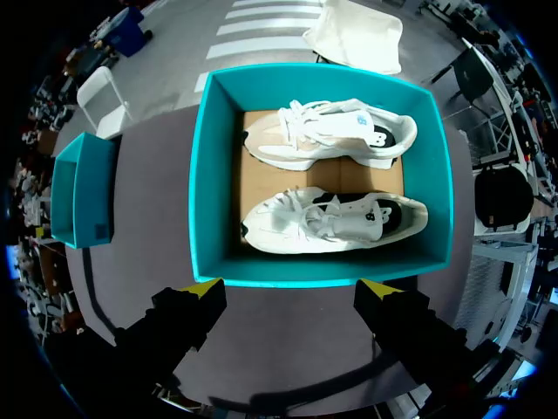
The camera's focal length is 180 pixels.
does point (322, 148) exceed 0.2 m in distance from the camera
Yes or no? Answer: Yes
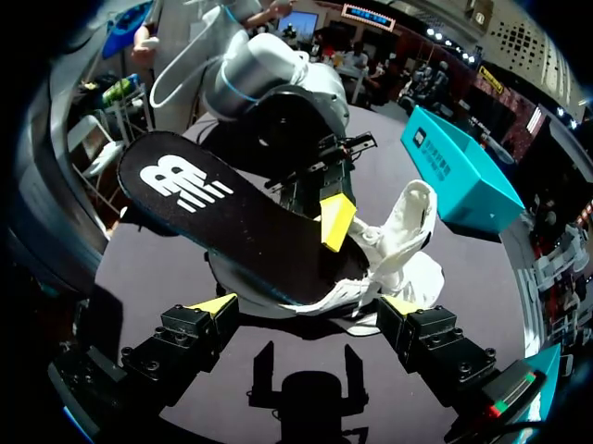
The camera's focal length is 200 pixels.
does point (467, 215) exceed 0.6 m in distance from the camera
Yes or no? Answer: No
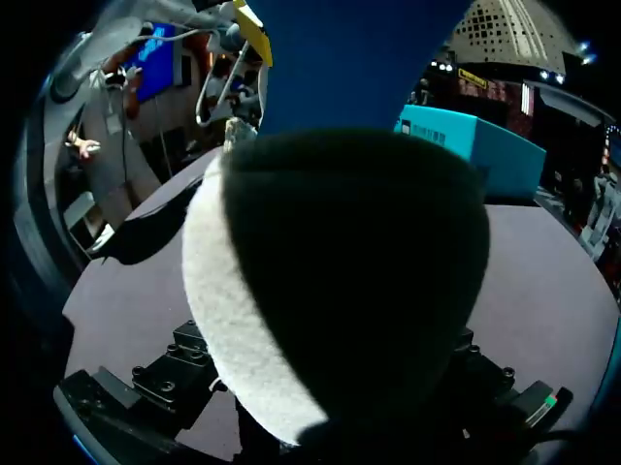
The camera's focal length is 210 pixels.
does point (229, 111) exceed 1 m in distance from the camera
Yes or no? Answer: Yes
